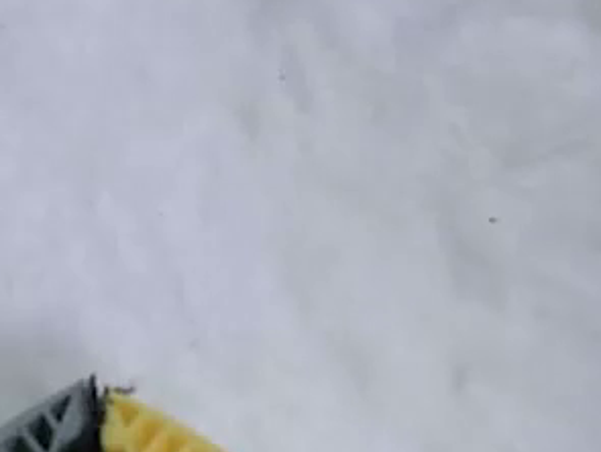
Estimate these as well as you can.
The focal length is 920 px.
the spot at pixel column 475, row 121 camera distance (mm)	149
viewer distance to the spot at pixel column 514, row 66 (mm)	151
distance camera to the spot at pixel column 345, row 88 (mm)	148
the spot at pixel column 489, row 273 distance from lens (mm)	144
